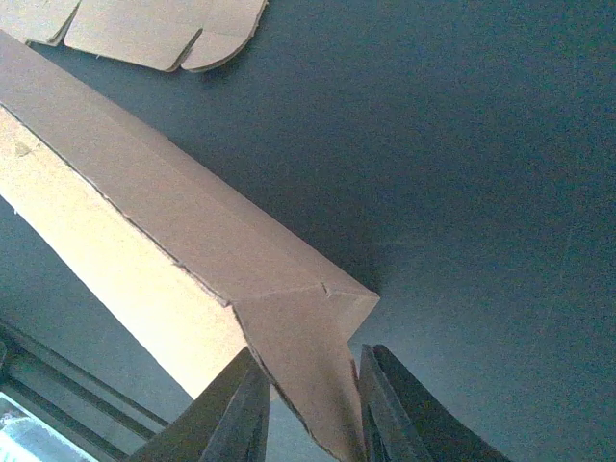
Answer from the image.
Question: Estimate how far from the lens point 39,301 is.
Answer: Around 39.2 centimetres.

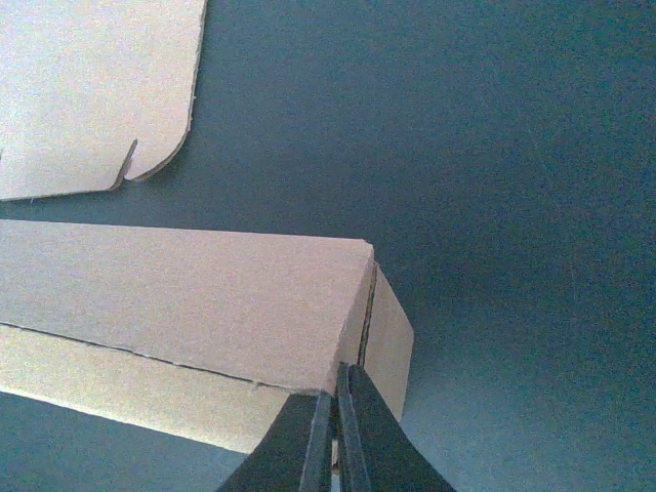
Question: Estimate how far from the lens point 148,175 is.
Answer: Around 37.8 centimetres.

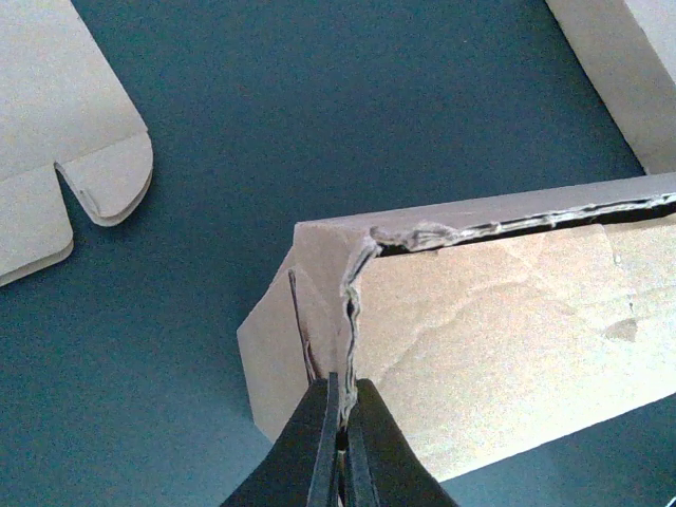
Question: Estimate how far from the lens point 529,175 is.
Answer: Around 38.3 centimetres.

